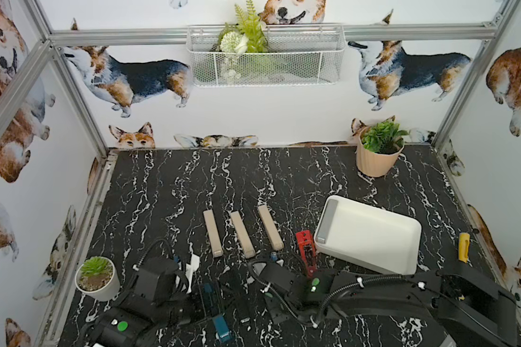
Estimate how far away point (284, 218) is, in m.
1.05
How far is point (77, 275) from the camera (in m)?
0.85
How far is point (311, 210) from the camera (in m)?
1.07
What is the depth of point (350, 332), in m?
0.85
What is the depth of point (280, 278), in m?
0.66
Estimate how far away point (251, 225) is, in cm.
104.0
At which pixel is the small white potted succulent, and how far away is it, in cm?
(97, 278), 84.8 cm
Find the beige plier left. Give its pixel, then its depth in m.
(215, 237), 0.983 m
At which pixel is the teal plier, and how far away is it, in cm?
(223, 332), 82.3 cm
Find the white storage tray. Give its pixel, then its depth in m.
(382, 240), 1.023 m
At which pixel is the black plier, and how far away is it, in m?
(242, 307), 0.885 m
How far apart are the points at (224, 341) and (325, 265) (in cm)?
32.7
